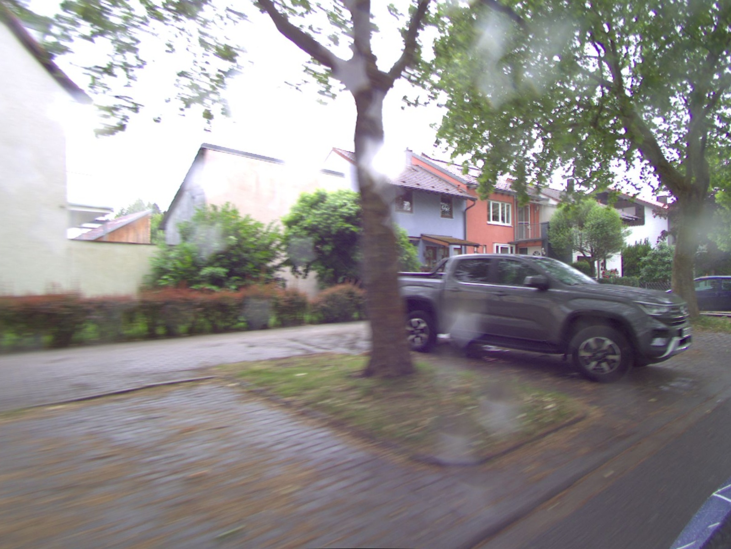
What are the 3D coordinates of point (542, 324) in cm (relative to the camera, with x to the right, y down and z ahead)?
(272, 73, 698)

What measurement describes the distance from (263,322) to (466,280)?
570cm

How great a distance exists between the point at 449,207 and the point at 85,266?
20.1 meters

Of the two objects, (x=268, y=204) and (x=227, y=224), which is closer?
(x=227, y=224)

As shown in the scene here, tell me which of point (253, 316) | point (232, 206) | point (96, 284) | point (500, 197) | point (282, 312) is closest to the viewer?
point (253, 316)

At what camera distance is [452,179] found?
92.6 ft

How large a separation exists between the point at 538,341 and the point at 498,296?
0.91 metres

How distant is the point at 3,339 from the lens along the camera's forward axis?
323 inches

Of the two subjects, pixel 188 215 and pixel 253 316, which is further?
pixel 188 215

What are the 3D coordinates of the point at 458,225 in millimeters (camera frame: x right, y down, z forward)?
(5512, -2797, 26796)

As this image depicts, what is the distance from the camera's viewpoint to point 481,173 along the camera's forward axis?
47.3 ft

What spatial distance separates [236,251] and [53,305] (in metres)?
7.19

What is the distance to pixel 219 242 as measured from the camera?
50.2 feet

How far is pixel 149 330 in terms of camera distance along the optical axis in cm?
976

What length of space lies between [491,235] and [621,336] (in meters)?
23.2

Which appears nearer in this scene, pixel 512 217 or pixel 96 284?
pixel 96 284

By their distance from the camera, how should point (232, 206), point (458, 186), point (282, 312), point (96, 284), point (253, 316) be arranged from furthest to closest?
point (458, 186), point (232, 206), point (96, 284), point (282, 312), point (253, 316)

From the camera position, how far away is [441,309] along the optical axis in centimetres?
833

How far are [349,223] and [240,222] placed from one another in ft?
12.2

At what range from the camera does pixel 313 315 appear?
12.8 m

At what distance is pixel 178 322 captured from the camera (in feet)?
32.8

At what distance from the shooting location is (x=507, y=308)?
738 centimetres

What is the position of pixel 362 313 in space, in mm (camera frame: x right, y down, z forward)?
(-96, 1148, 13833)
